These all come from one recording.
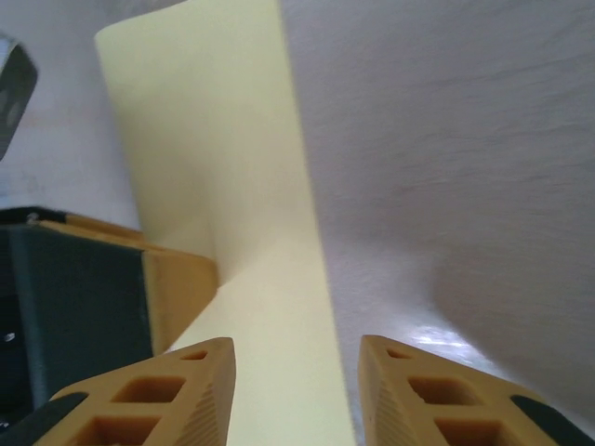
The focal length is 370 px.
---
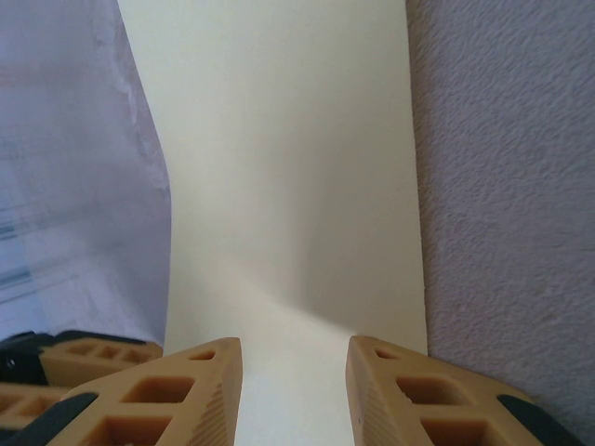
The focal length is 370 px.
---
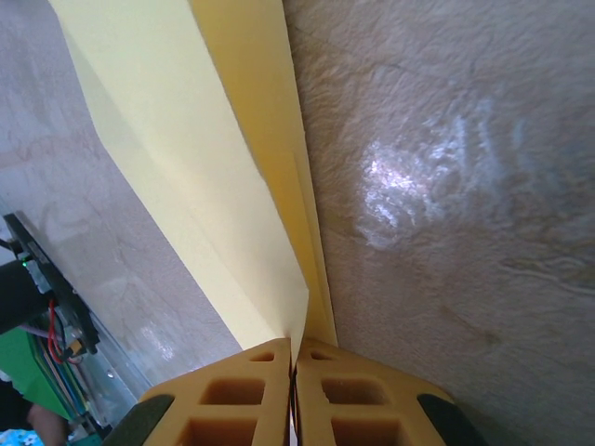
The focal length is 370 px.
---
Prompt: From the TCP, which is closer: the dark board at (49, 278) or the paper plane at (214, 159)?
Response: the paper plane

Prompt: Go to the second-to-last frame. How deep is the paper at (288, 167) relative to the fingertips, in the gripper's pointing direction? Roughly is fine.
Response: about 18 mm

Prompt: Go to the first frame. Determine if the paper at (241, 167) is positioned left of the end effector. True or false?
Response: true

